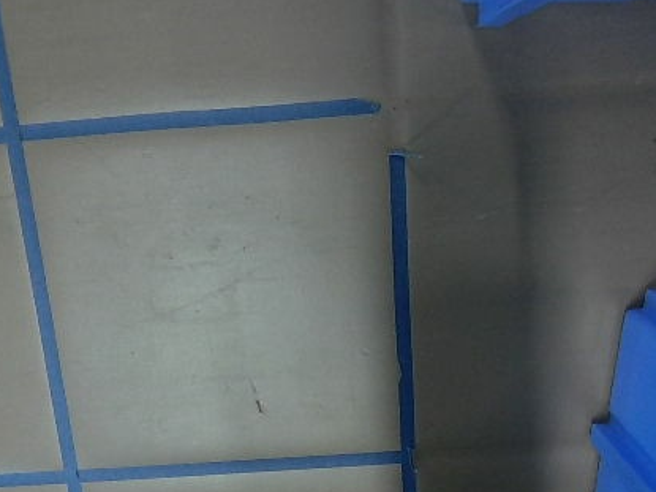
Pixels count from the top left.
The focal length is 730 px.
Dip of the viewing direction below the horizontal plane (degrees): 80
